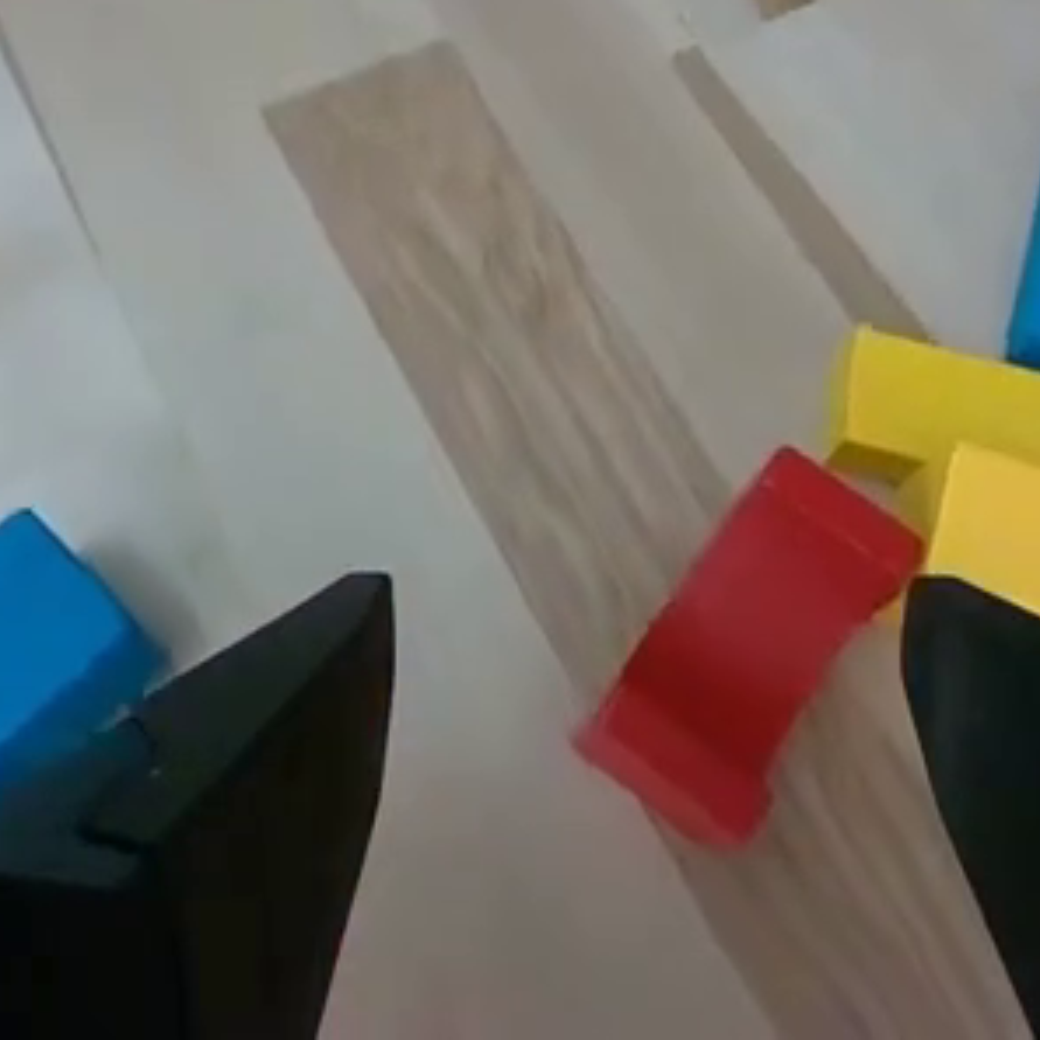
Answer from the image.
**Question:** Does the red block near <810, 555> measure less than 1cm from side to side? Answer yes or no.
**Answer:** No.

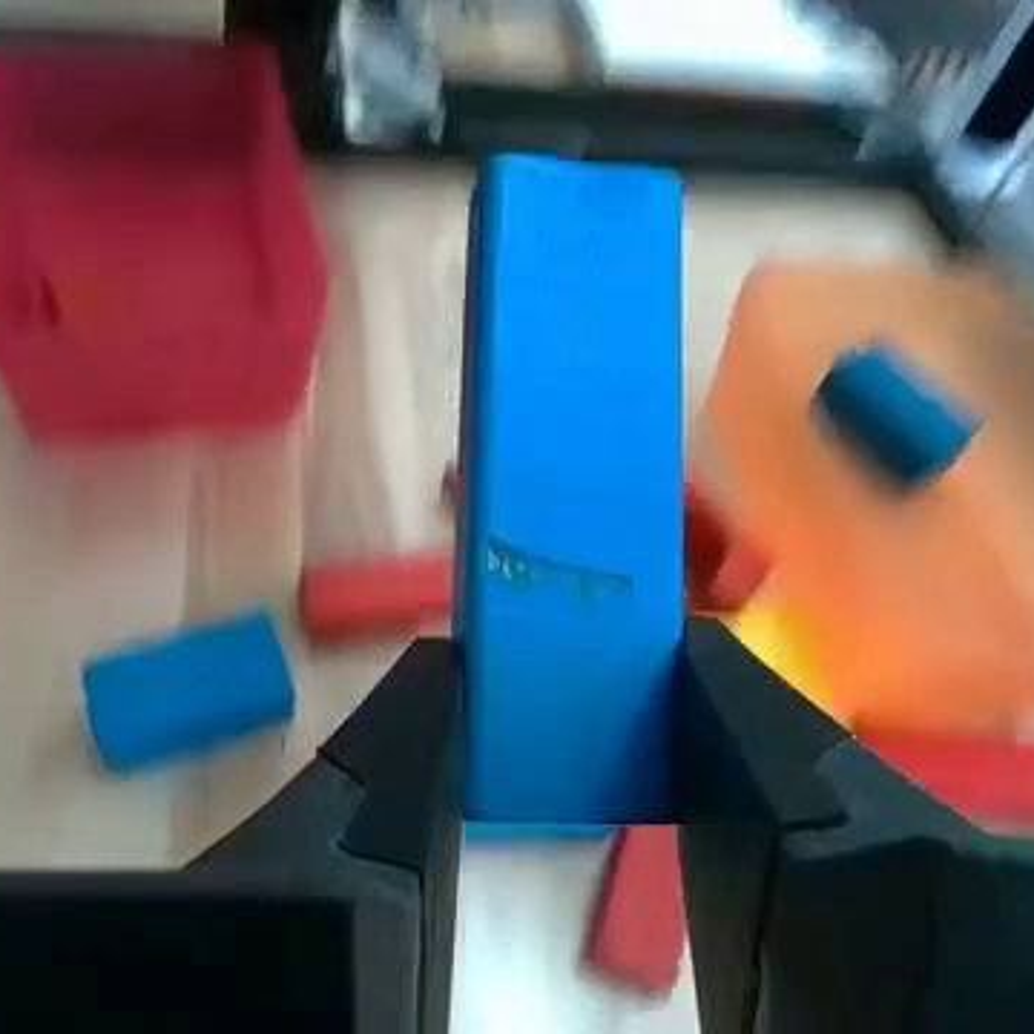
**Question:** Does the blue block near <570, 435> measure less than 1cm from side to side? Answer yes or no.
**Answer:** No.

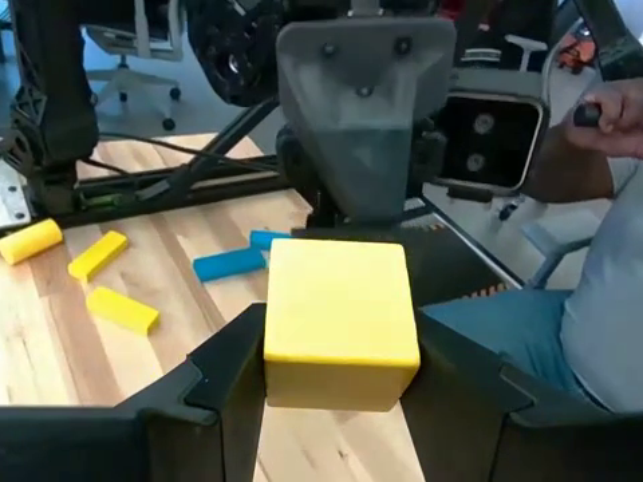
**Question:** Does the yellow block near <342, 359> measure less than 4.4cm from side to side? Answer yes or no.
**Answer:** Yes.

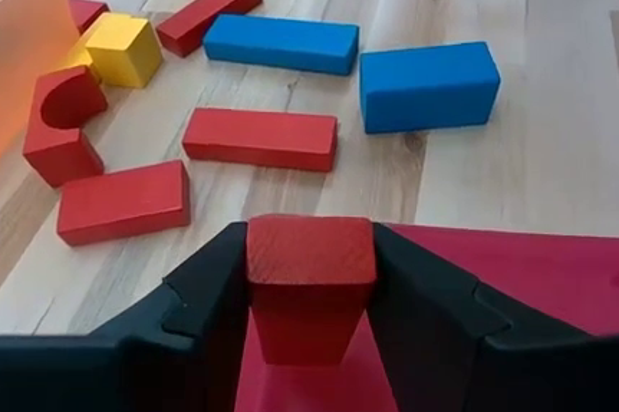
**Question:** Does the red rectangular block near <125, 204> measure less than 1.5cm from side to side? Answer yes or no.
**Answer:** No.

